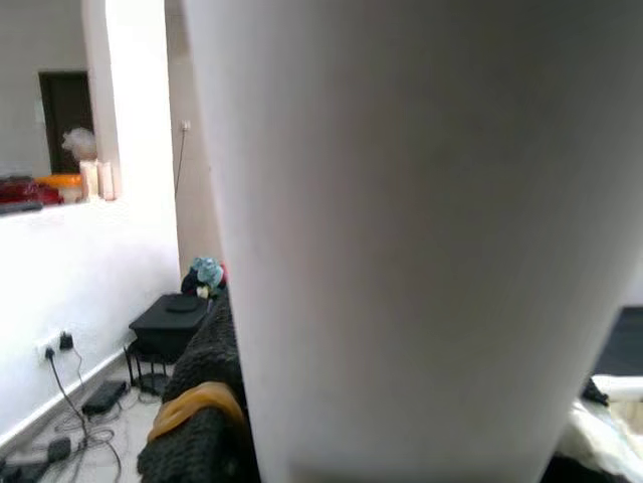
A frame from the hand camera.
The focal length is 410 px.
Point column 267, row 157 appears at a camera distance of 5.1 cm.
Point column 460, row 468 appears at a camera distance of 6.6 cm.
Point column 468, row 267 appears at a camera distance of 4.7 cm.
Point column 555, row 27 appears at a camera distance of 4.3 cm.
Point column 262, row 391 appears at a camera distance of 6.2 cm.
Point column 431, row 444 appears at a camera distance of 5.8 cm.
